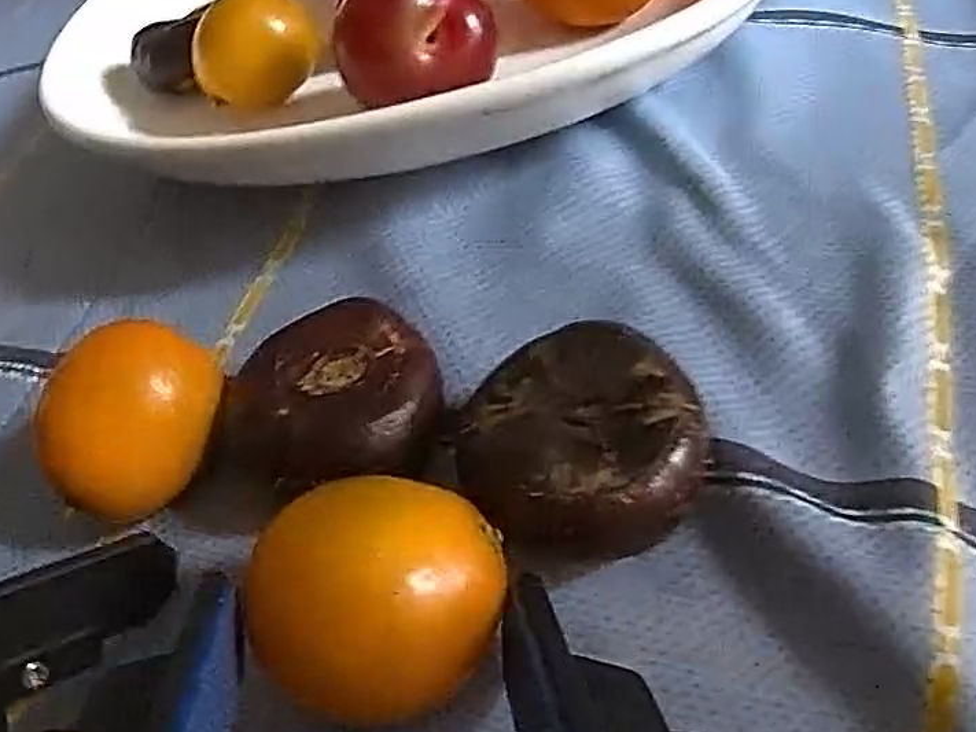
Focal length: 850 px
Q1. Let me know whether the larger-looking orange fruit exceeds 8 cm in width.
A1. no

Q2. What is the true 3D distance from the white oval plate at (659, 54) to the larger-looking orange fruit at (124, 415) (cm)? Number only.
A2. 13.3

